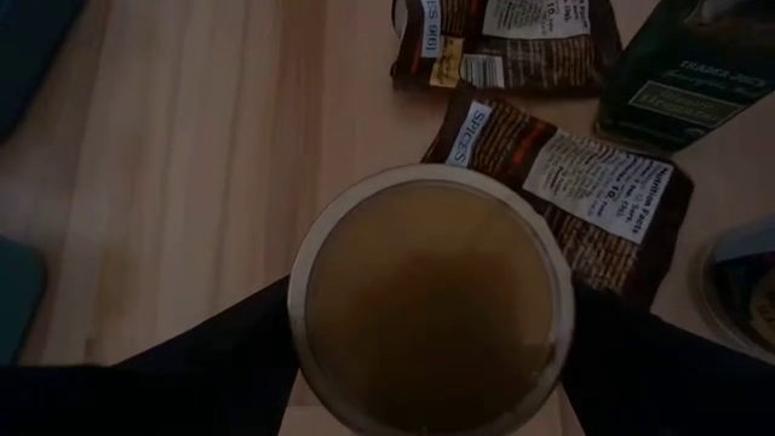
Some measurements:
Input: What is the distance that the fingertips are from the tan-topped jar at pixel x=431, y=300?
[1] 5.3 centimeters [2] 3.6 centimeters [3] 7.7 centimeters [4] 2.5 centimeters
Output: 4
